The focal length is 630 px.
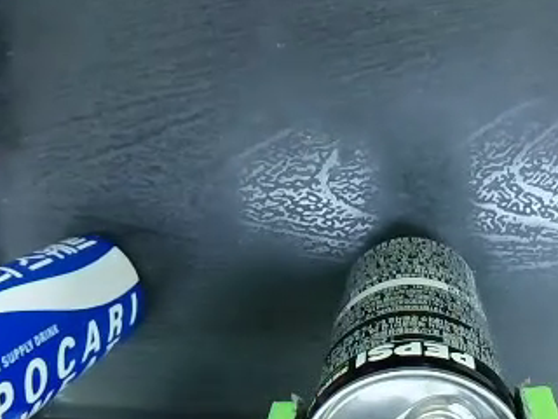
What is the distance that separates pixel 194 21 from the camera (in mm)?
259

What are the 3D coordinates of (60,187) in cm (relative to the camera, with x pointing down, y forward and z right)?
(-1.1, 27.7, -10.0)

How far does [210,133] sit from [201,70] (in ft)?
0.088

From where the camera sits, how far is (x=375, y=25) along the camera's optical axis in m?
0.246

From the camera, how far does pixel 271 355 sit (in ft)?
0.884

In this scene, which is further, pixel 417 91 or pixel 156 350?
pixel 156 350

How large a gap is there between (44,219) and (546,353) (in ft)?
0.769

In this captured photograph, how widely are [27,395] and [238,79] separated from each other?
0.148 meters

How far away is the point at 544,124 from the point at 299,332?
13.6cm

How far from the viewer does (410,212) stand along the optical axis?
252 millimetres

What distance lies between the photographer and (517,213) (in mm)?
245

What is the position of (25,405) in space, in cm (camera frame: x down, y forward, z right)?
(5.9, 18.1, -8.2)

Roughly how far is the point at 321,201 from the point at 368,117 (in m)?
0.039

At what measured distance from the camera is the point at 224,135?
26.1 cm

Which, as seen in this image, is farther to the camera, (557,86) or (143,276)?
(143,276)

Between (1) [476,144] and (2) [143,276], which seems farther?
(2) [143,276]

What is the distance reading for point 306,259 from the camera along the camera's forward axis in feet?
0.858

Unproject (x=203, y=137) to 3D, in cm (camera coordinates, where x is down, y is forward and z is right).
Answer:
(-3.1, 26.3, -3.2)

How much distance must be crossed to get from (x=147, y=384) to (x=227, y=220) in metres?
0.087

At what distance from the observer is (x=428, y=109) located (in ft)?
0.808

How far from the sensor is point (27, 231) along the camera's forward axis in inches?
11.10
